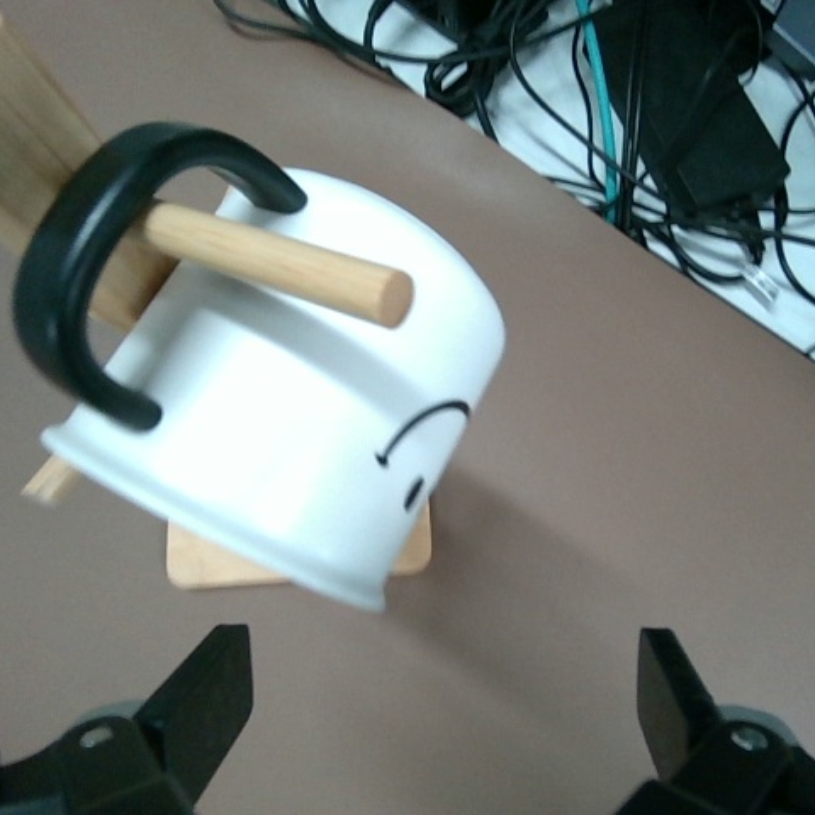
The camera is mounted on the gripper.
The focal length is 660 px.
Would nudging the shiny black loop handle at x=82, y=274 leftward in the camera's view give it more room from the small white smiley-faced cup at x=303, y=449? Answer: yes
Held up as a printed transparency and seen from its reverse side, which side of the shiny black loop handle at x=82, y=274 would the small white smiley-faced cup at x=303, y=449 be on, left or right? Answer: left
